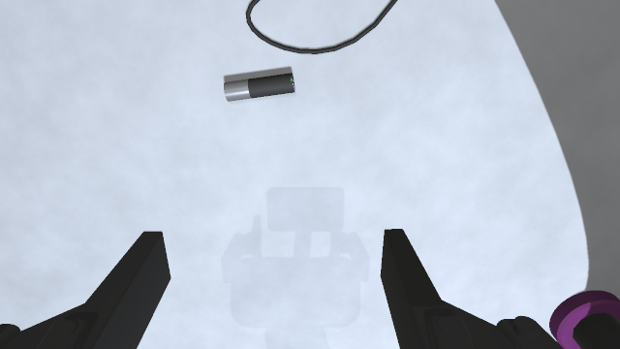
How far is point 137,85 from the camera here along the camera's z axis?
1.237ft

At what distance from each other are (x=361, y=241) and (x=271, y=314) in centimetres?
15.3

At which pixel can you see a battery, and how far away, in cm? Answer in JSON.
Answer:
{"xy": [259, 87], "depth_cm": 36.0}

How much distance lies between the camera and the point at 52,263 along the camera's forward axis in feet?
1.507

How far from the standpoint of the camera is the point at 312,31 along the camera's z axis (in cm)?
35.7

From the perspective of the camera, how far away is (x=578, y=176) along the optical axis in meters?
0.416

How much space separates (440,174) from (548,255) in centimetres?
17.5

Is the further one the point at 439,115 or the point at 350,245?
the point at 350,245

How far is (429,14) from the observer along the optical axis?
35.2 cm

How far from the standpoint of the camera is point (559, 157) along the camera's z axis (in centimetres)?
40.7

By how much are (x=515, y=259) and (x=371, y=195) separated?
7.66 inches

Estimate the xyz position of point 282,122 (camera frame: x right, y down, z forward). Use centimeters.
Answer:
(-2.8, -5.2, 39.2)

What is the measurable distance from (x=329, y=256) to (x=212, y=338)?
19.8 centimetres

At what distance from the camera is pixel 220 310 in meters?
0.488

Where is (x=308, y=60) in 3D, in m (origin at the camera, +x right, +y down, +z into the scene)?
(-0.001, -0.108, 0.368)

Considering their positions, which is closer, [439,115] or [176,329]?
[439,115]

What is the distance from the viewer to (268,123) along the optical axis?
0.392 m

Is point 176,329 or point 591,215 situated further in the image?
point 176,329
